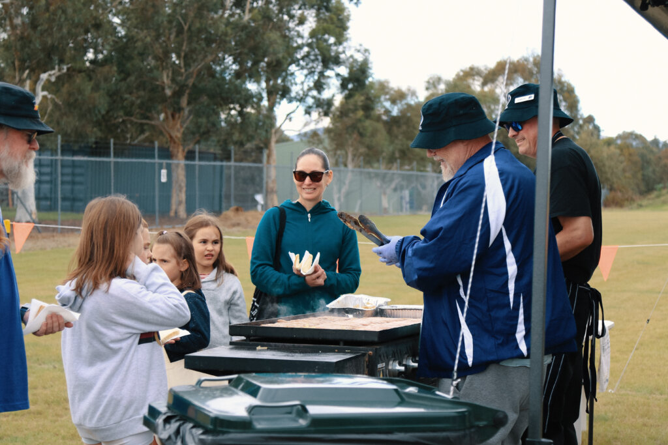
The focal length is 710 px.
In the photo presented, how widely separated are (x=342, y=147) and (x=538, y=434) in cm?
4736

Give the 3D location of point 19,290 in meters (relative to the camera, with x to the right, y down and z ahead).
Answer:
(-5.43, 1.18, 12.24)

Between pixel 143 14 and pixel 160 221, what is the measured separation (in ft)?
28.2

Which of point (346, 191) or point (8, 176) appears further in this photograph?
point (346, 191)

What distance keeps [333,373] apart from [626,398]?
16.3ft

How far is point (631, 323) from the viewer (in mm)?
10211

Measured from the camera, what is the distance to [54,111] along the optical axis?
29.6 m

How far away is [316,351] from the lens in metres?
2.64

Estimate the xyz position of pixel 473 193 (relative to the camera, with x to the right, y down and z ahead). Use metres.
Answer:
(0.48, -0.10, 2.45)

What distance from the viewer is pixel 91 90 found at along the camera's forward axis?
29.1 metres

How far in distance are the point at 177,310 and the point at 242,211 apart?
28166 millimetres

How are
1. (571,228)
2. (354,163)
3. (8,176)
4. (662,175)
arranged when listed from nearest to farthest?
(8,176) < (571,228) < (662,175) < (354,163)

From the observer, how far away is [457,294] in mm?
2508

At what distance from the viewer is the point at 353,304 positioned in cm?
376

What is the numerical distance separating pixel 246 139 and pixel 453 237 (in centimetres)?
3033

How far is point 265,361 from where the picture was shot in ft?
8.12

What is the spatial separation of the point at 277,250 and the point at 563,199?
155 cm

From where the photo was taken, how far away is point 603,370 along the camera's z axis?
4098mm

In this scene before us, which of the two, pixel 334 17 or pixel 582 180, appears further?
pixel 334 17

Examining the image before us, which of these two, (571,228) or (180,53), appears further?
(180,53)

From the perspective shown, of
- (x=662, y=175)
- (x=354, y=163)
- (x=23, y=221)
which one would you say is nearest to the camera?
(x=662, y=175)

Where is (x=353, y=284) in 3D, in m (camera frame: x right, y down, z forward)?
(0.11, 0.36, 4.07)

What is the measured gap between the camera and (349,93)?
38250mm
